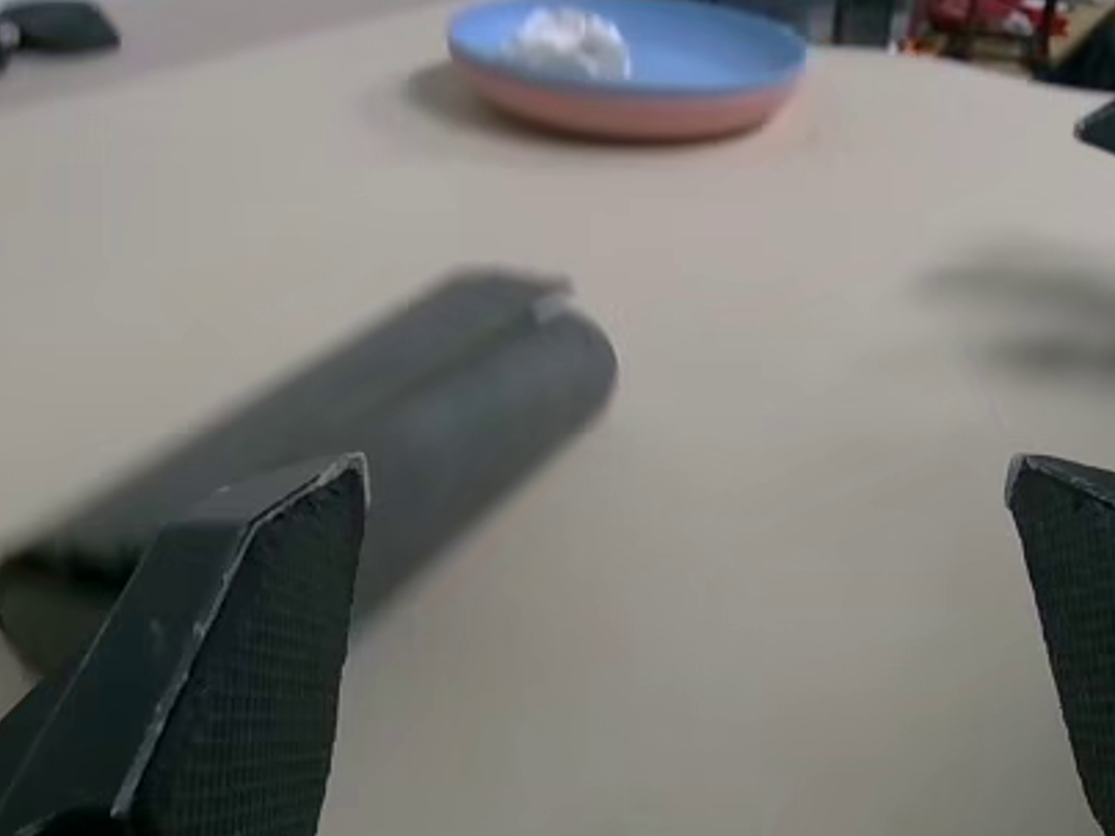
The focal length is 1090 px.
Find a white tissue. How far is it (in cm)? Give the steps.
Location: (564, 42)
Endpoints: (513, 37), (628, 48)
Size in the image = sqrt((628 - 513)**2 + (48 - 37)**2) = 116 px
Actual size ~ 5.6 cm
Distance = focal length * actual size / size in the image = 1090 * 5.6 / 116 = 52.6 cm
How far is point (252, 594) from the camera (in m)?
0.074
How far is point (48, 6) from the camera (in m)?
0.626
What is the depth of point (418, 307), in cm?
28.7
